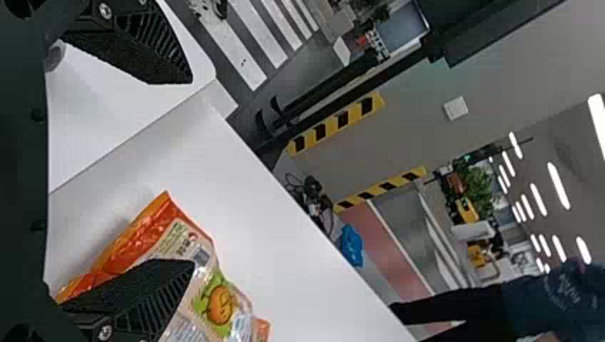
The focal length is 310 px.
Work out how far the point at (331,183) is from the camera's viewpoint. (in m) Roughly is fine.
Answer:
~2.42 meters
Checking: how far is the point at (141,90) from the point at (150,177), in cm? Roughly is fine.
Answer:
~10 centimeters
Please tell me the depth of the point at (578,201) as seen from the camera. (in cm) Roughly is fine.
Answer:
~619 centimeters
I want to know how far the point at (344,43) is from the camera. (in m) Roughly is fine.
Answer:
~7.73 meters
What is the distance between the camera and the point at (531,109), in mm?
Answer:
~1915 millimeters
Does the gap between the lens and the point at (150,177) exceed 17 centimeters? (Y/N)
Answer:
Y
